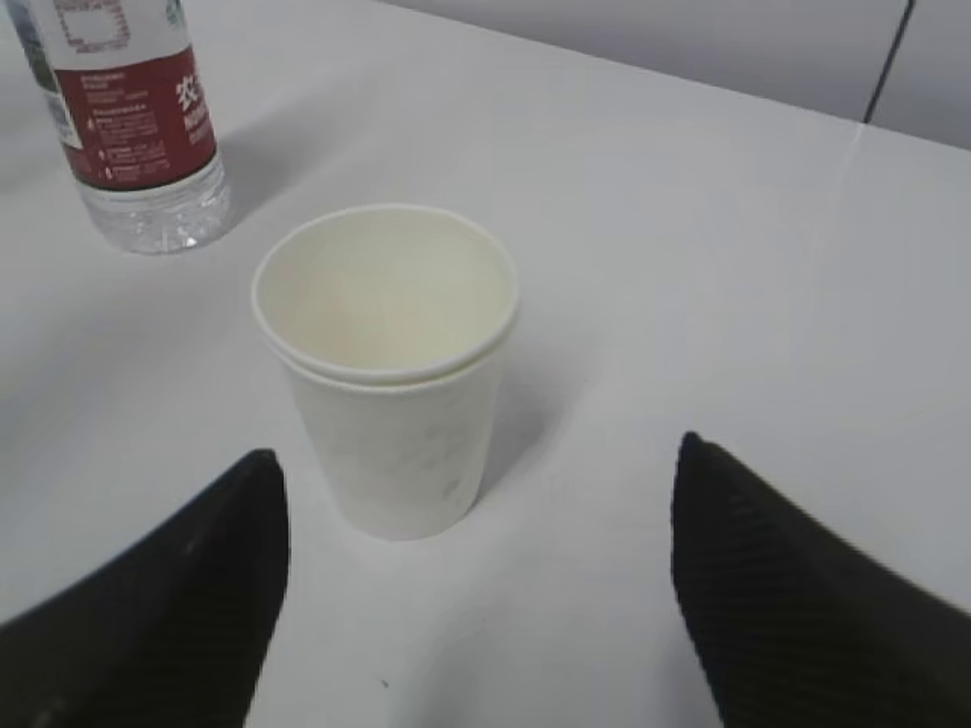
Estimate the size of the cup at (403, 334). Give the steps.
Actual span ≈ 10.2 cm
Endpoints: (349, 210), (475, 498)
Span in the image = √((475 − 349)² + (498 − 210)²) = 314 px
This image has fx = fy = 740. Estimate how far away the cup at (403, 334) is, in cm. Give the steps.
Depth = focal length × actual span ÷ span in the image = 740 × 10.2 ÷ 314 = 24.0 cm
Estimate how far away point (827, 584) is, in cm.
7.9
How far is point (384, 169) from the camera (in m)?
0.43
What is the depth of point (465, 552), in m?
0.24
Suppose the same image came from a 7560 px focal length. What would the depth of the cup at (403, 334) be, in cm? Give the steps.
Depth = focal length × actual span ÷ span in the image = 7560 × 10.2 ÷ 314 = 245.6 cm
